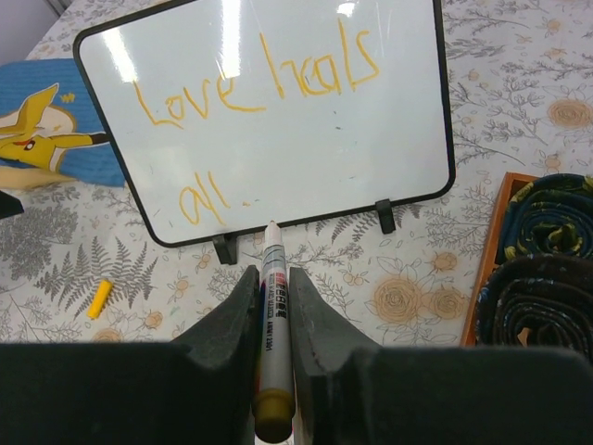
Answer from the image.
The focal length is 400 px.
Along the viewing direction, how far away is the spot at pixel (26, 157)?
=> 0.533 m
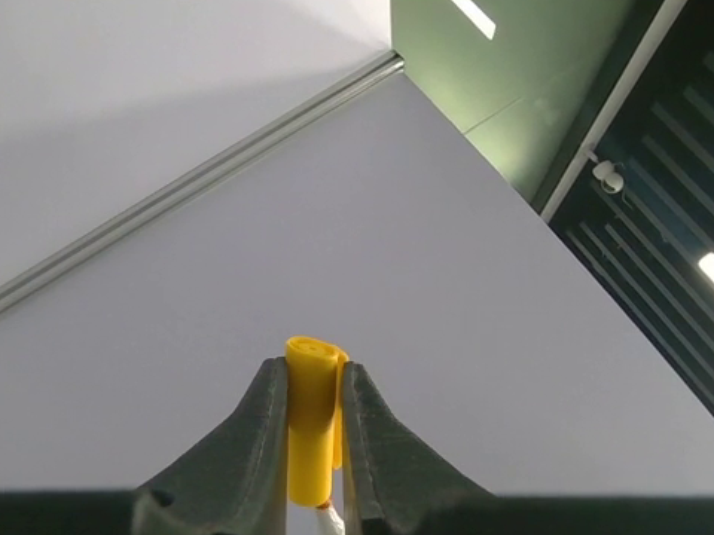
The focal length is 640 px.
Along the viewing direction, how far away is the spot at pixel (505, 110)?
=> 2.256 m
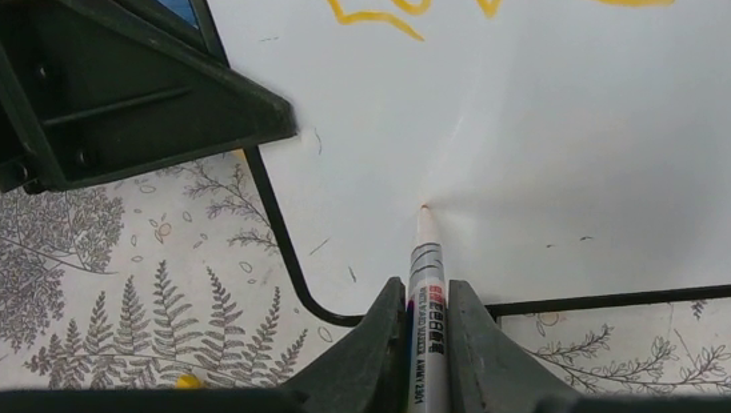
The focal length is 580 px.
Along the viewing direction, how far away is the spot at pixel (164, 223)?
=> 0.335 m
